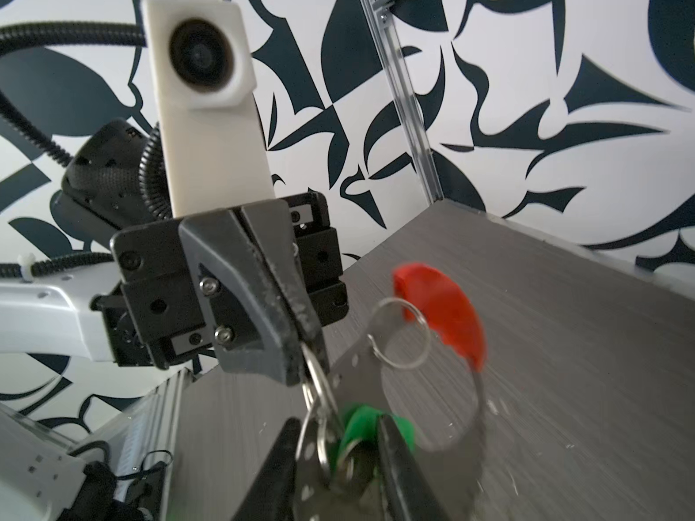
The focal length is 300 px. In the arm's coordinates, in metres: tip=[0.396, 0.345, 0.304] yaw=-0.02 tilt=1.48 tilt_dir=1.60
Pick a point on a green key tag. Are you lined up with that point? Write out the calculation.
Green key tag: at (369, 415)
Going straight down, the gripper lands: below the picture
Error right in the picture ≈ 0.012 m
Error up in the picture ≈ -0.005 m, after correcting for the viewing angle (in raw pixels, the point is above the landing spot)
Picture right, in the arm's axes = (cos(yaw), sin(yaw)) = (cos(-0.02), sin(-0.02)) = (1.000, -0.020)
Picture up, in the arm's axes = (-sin(yaw), cos(yaw)) = (0.020, 1.000)
Move = error right · picture right + error up · picture up = 0.012 · (1.000, -0.020) + (-0.005) · (0.020, 1.000) = (0.012, -0.005) m
Goal = tip + move = (0.396, 0.345) + (0.012, -0.005) = (0.408, 0.340) m
Distance to move = √(0.012² + (-0.005)²) = 0.013 m
Lined up (within 0.02 m)? 0.013 < 0.02, so yes
